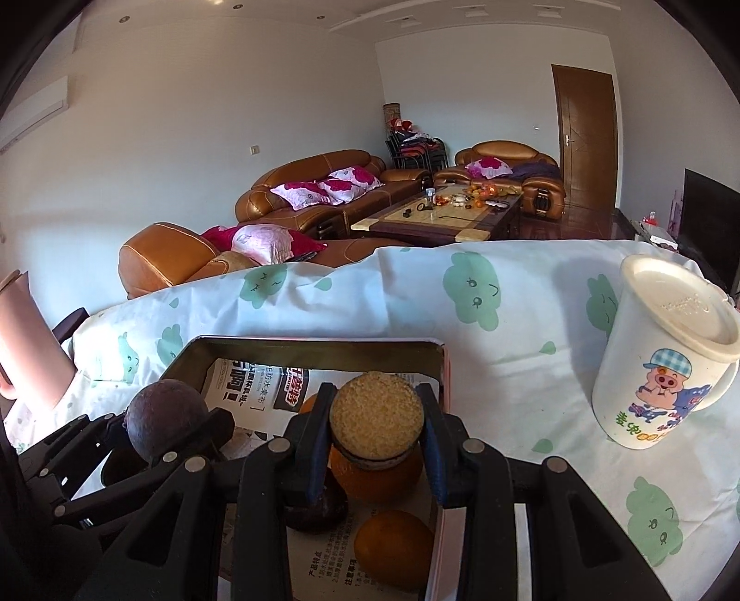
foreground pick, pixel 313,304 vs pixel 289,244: pixel 313,304
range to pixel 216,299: 9.2 inches
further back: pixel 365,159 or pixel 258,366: pixel 365,159
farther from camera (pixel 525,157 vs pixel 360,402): pixel 525,157
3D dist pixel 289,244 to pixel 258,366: 47.7 inches
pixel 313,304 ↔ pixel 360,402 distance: 5.1 inches
